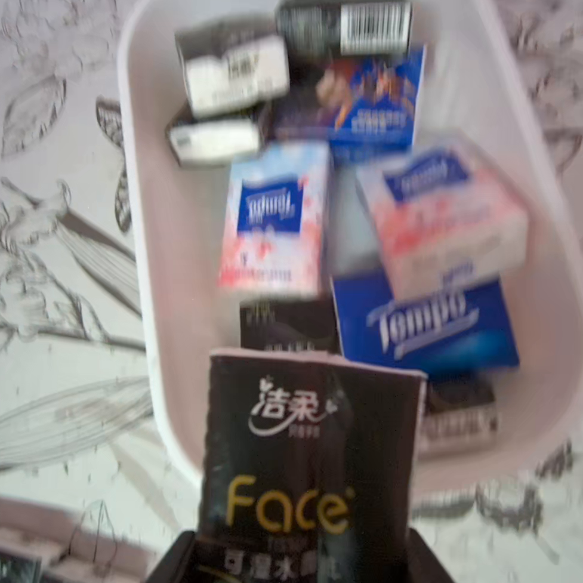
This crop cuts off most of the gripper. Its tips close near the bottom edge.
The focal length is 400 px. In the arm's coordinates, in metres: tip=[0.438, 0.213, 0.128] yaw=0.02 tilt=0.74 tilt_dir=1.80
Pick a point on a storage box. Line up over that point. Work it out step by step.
Storage box: pixel (558, 233)
Where the gripper would land: (298, 553)
Error right in the image ≈ 0.087 m
Error up in the image ≈ 0.092 m
Image right, in the arm's axes = (cos(yaw), sin(yaw)) = (cos(0.02), sin(0.02)) = (1.000, 0.020)
Image up, in the arm's axes = (-sin(yaw), cos(yaw)) = (-0.020, 1.000)
Move = error right * image right + error up * image up = 0.087 * (1.000, 0.020) + 0.092 * (-0.020, 1.000) = (0.085, 0.094) m
Target = tip + move = (0.438, 0.213) + (0.085, 0.094) = (0.523, 0.307) m
Length of the move = sqrt(0.085^2 + 0.094^2) = 0.127 m
Lined up to begin with (within 0.02 m)? 0.127 >= 0.02, so no
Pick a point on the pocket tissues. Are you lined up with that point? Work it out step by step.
Pocket tissues: pixel (425, 327)
Where the gripper would land: (298, 553)
Error right in the image ≈ 0.042 m
Error up in the image ≈ 0.069 m
Image right, in the arm's axes = (cos(yaw), sin(yaw)) = (cos(0.02), sin(0.02)) = (1.000, 0.020)
Image up, in the arm's axes = (-sin(yaw), cos(yaw)) = (-0.020, 1.000)
Move = error right * image right + error up * image up = 0.042 * (1.000, 0.020) + 0.069 * (-0.020, 1.000) = (0.041, 0.070) m
Target = tip + move = (0.438, 0.213) + (0.041, 0.070) = (0.479, 0.283) m
Length of the move = sqrt(0.041^2 + 0.070^2) = 0.081 m
Lined up (within 0.02 m)? 0.081 >= 0.02, so no
